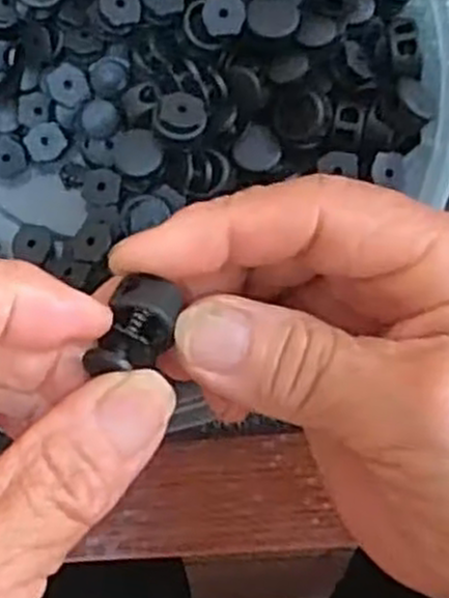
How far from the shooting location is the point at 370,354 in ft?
0.587

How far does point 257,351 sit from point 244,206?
0.032 meters

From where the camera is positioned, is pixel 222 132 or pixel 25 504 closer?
pixel 25 504

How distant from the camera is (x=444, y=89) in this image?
10.51 inches

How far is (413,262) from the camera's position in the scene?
0.178 meters

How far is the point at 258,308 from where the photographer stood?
18.7 cm

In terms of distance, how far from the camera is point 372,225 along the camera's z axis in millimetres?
176

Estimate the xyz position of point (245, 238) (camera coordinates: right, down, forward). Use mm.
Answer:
(4, -13, 176)

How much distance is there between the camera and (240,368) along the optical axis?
0.182m

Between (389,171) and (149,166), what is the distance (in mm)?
78

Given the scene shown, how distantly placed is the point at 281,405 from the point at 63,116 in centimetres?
13.6

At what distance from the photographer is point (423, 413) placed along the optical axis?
166 mm

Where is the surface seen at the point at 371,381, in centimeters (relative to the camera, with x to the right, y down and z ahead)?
(3.0, 1.7, 17.3)

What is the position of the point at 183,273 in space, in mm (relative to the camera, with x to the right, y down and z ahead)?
(-9, -6, 179)

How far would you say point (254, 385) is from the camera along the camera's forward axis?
183mm

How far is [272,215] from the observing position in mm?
174

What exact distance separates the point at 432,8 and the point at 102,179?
124mm

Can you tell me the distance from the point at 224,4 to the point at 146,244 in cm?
10.6
